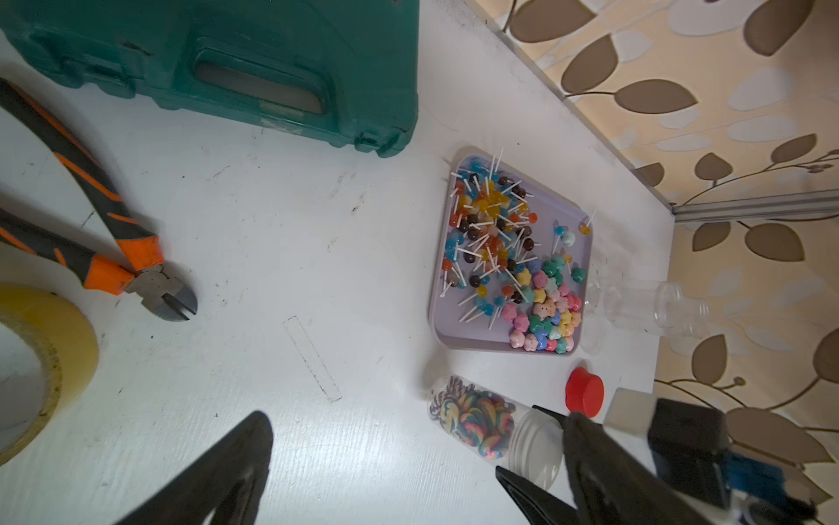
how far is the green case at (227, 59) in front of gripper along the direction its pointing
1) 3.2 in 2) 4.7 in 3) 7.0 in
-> 3
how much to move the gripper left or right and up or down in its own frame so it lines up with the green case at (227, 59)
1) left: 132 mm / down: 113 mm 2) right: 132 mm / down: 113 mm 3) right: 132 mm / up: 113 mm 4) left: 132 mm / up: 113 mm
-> 4
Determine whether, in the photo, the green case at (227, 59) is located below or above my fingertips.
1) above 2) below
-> 1
